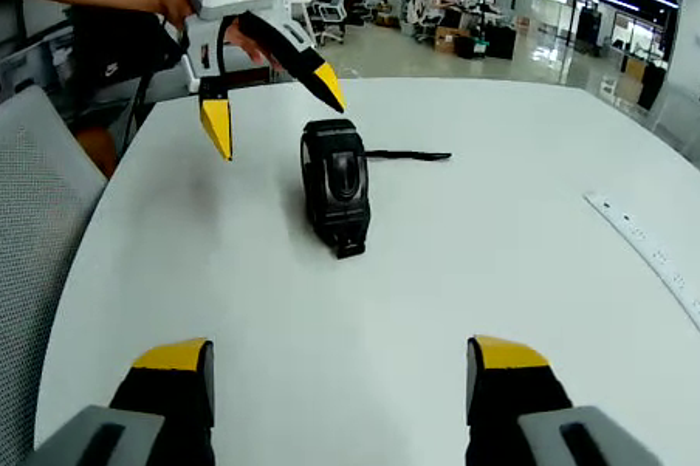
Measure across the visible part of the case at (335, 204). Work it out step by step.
Physical size ~ 10.7 cm
Edges: (333, 120), (337, 256)
Size in pixels = sqrt((337 - 333)**2 + (256 - 120)**2) = 136 px
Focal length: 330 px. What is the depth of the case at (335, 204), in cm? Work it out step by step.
Depth = focal length * physical size / size in pixels = 330 * 10.7 / 136 = 26.0 cm
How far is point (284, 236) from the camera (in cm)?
27.3
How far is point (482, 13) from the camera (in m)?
4.353
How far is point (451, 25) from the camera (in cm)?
461.5
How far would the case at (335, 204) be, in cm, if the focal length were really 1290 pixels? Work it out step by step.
Depth = focal length * physical size / size in pixels = 1290 * 10.7 / 136 = 101.5 cm
